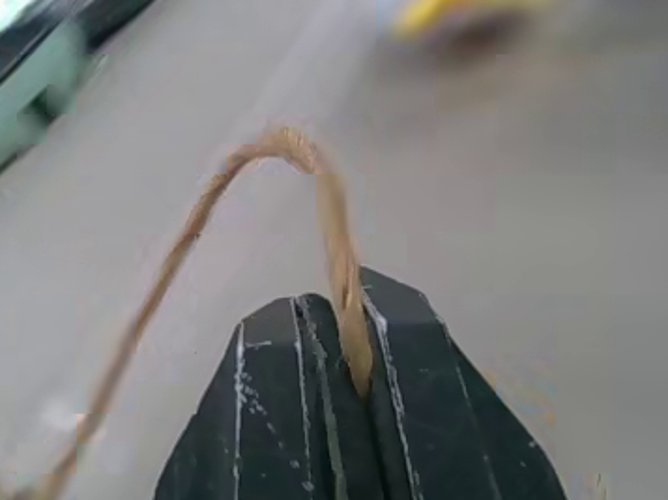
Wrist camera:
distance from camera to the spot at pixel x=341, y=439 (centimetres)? Maybe 7cm.
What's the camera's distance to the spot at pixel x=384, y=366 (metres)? Close to 0.07m.
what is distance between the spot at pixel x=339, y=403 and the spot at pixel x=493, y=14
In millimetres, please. Looks like 226mm.
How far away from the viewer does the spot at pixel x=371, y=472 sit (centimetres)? 6cm, roughly.
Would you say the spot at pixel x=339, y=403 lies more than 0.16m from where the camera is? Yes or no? no
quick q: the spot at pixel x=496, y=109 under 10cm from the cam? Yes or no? no
